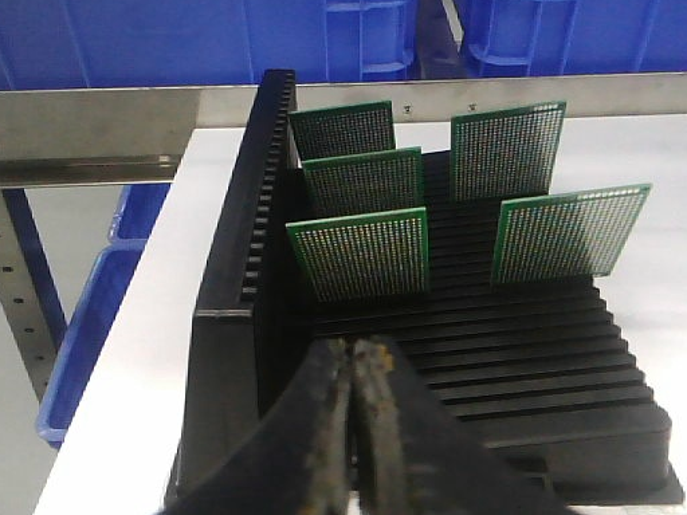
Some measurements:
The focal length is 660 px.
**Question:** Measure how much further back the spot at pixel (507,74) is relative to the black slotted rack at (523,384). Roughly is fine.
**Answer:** 28 cm

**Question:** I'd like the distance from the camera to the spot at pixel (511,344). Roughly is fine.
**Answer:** 30 cm

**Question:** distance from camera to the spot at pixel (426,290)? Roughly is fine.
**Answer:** 33 cm

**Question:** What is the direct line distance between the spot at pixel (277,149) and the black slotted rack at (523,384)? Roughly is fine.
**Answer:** 17 cm

